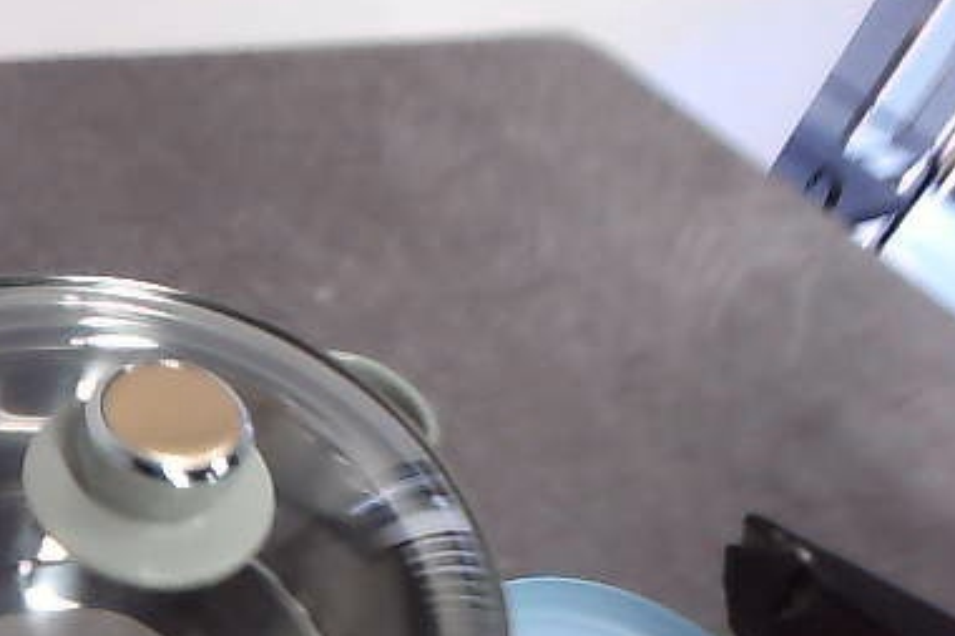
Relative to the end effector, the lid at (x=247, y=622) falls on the left.
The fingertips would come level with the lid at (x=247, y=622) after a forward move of 0.266 metres.
